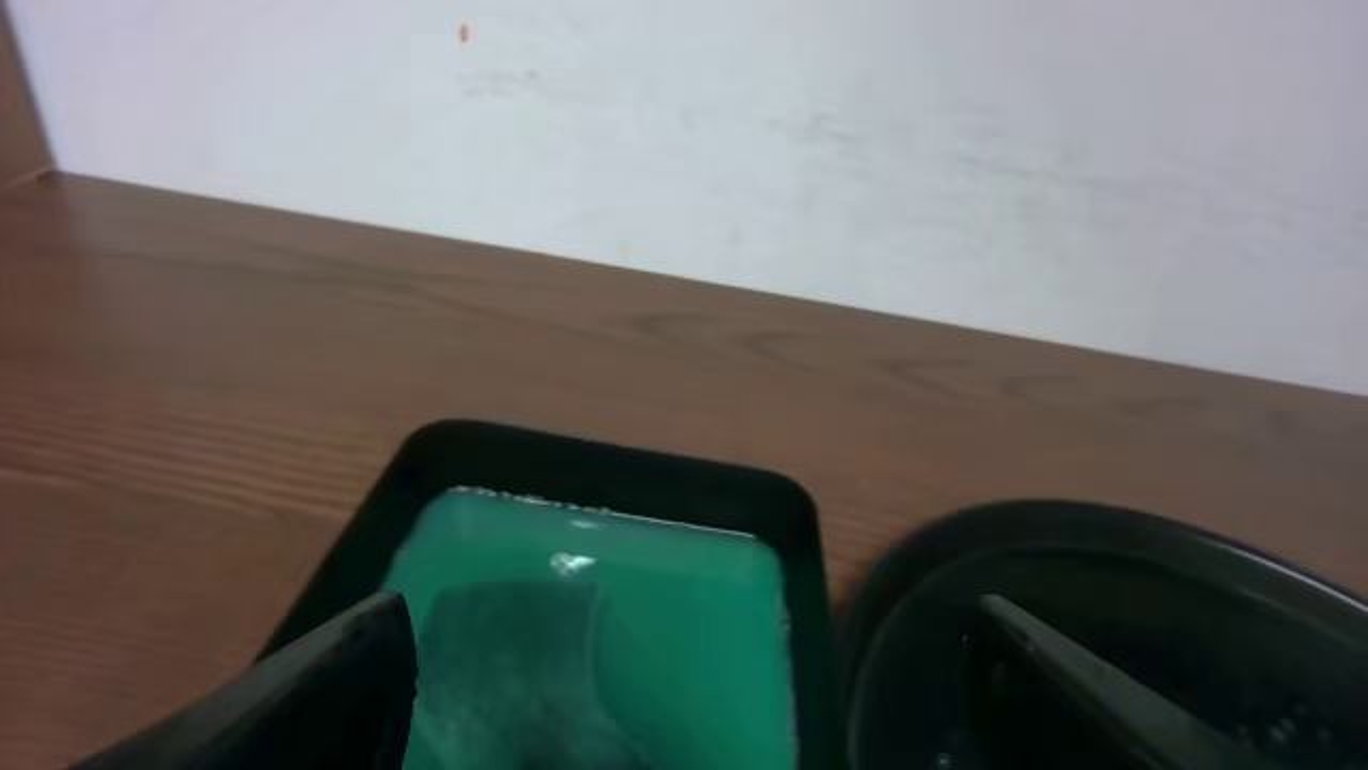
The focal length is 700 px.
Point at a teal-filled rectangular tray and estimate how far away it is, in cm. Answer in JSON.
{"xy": [558, 544], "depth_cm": 32.0}
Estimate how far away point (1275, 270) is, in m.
0.59
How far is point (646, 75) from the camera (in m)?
0.53
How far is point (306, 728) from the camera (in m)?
0.07
